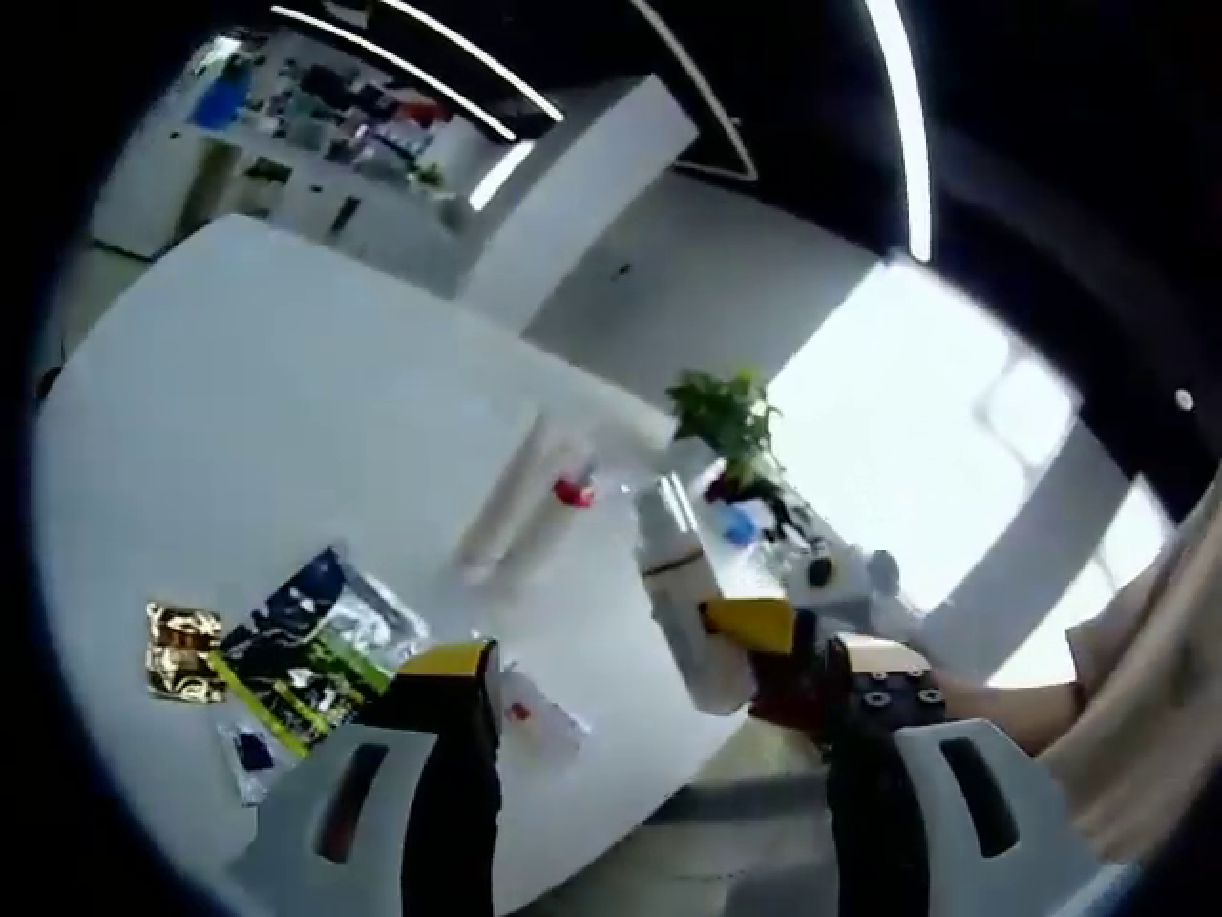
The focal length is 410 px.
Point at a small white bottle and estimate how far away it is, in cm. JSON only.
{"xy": [673, 562], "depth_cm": 18.1}
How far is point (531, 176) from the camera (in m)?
2.09
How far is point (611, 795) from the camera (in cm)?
24.6
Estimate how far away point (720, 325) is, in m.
2.68
